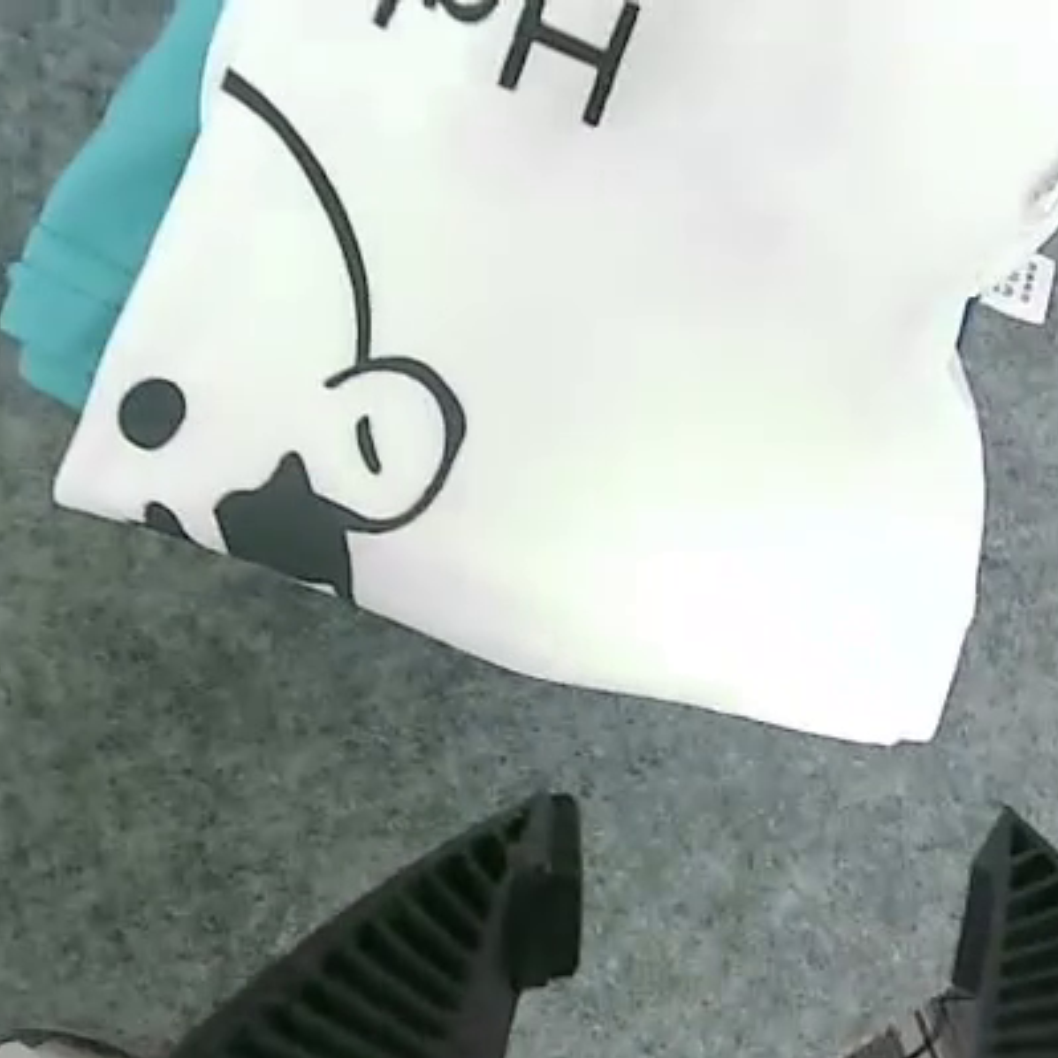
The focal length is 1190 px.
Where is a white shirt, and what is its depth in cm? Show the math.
Position in the image: (664, 316)
Opposite edges: (206, 99), (964, 374)
Span in the image = sqrt((964 - 206)^2 + (374 - 99)^2) = 806 px
Physical span: about 12.7 cm
Distance from the camera = focal length * physical span / span in the image = 1190 * 12.7 / 806 = 18.8 cm
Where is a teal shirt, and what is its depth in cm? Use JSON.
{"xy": [80, 250], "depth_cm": 19.6}
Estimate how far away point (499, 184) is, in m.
0.18
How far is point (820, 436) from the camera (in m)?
0.19
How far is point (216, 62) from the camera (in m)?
0.18
